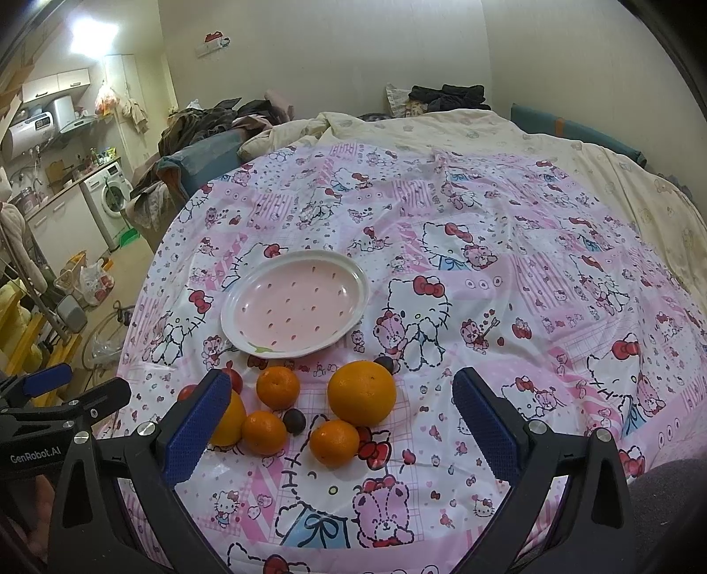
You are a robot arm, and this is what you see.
<question>I'd like the distance from the camera to pixel (x=261, y=228). [cm] No need to be exact.</question>
<answer>53 cm</answer>
<question>For this image, determine the depth of pixel (x=561, y=237). [cm] No need to be exact.</question>
<answer>37 cm</answer>
<question>Find the depth of pixel (x=414, y=325). [cm] No need to be exact.</question>
<answer>31 cm</answer>
<question>how far away is pixel (x=430, y=459) from the camera in this shot
[cm] No need to be exact.</question>
<answer>19 cm</answer>
<question>From the camera's point of view, is pixel (x=482, y=411) or pixel (x=426, y=307) farther away?</question>
<answer>pixel (x=426, y=307)</answer>
<question>Tell me how far it is between pixel (x=414, y=325) and pixel (x=482, y=411). [cm] No need to be exact.</question>
<answer>23 cm</answer>
<question>How far from the camera would you say pixel (x=158, y=245) is in cm? No need to be exact.</question>
<answer>82 cm</answer>
<question>If you measured straight from pixel (x=158, y=245) to pixel (x=261, y=228) with a ruler, what would you get in cm? No need to be exact.</question>
<answer>58 cm</answer>
